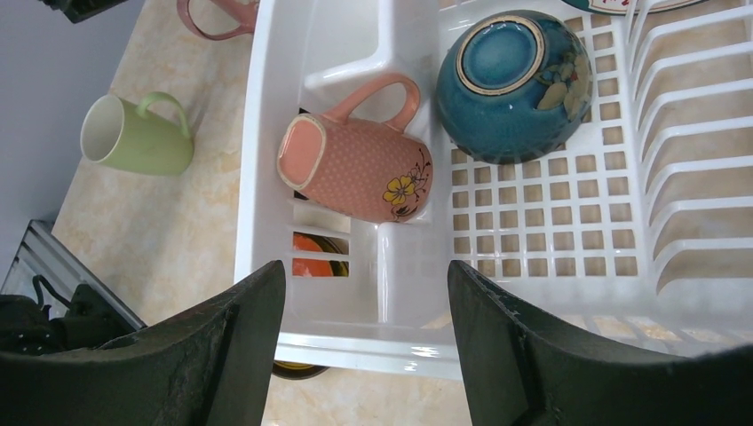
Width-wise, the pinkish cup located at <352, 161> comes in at 11.3 cm.
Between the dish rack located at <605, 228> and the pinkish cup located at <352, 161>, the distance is 19.4 cm.
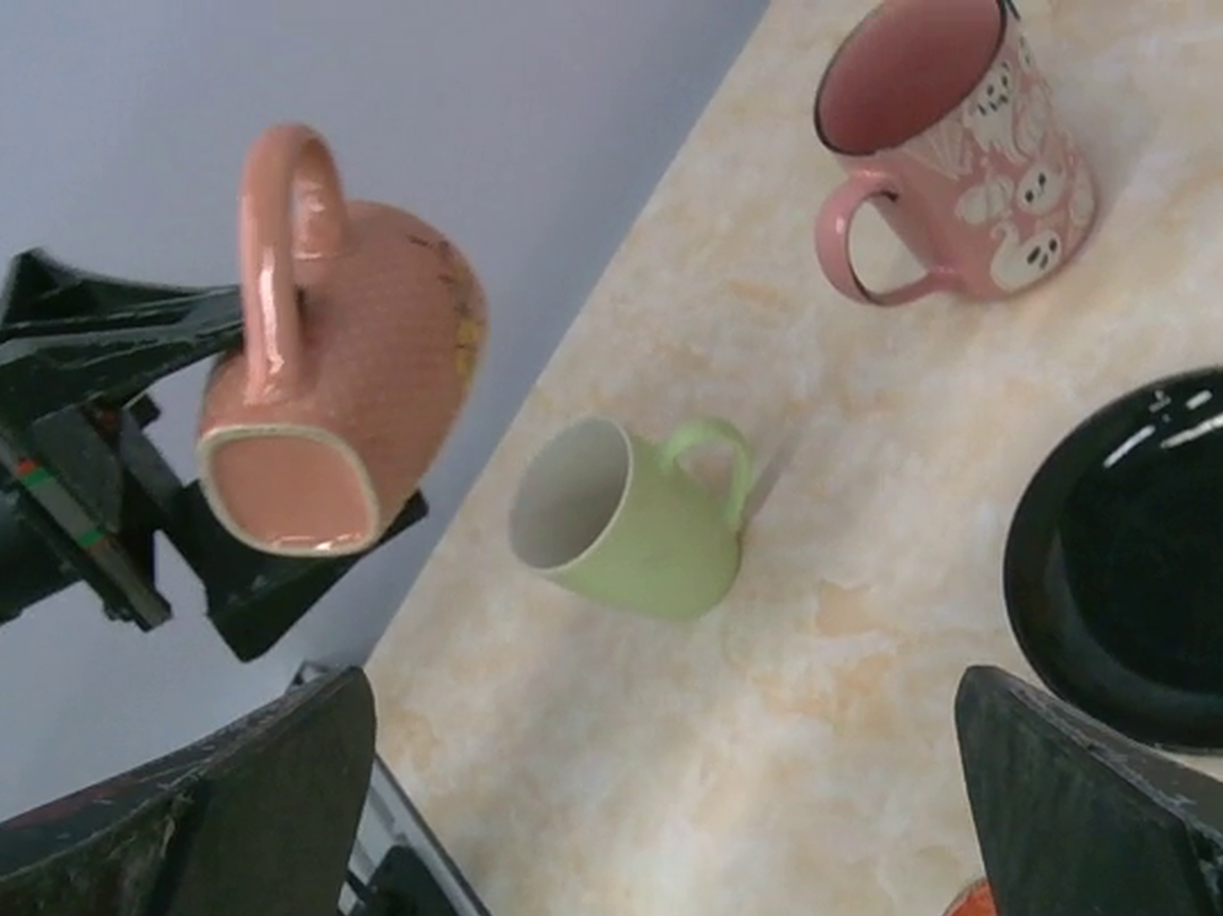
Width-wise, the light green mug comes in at 11.4 cm.
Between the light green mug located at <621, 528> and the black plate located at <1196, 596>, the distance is 23.2 cm.
